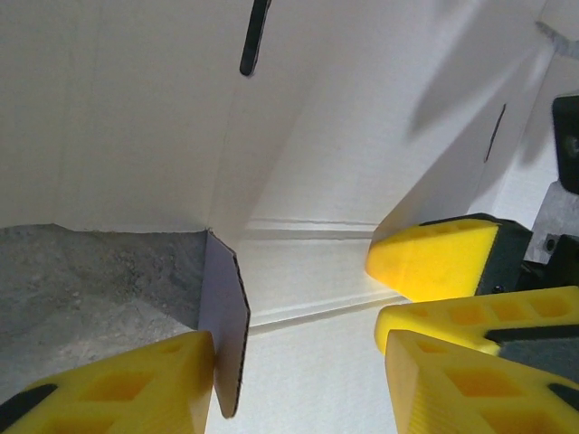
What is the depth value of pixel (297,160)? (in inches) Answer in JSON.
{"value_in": 5.6}
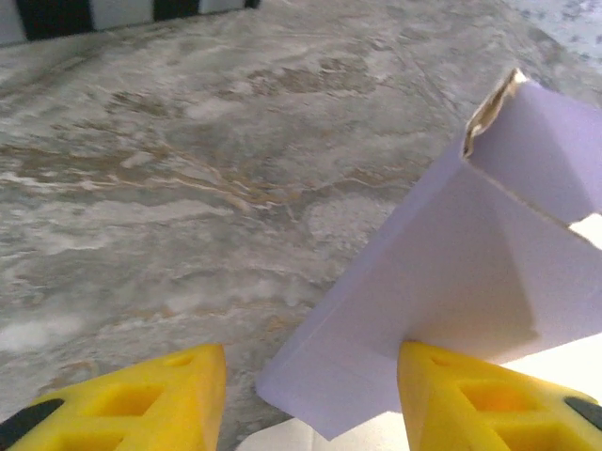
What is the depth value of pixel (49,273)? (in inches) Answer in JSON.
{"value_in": 6.2}
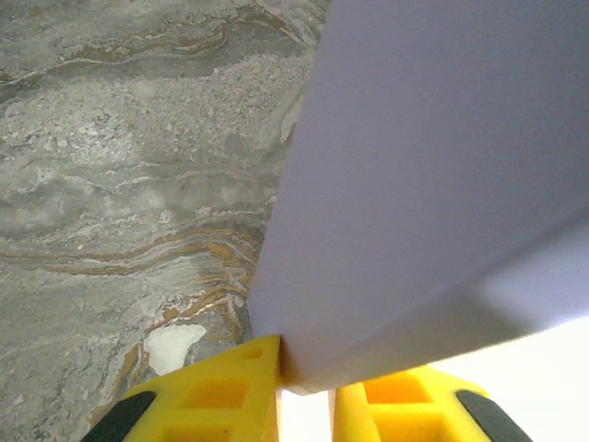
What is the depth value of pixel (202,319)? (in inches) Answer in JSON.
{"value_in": 5.4}
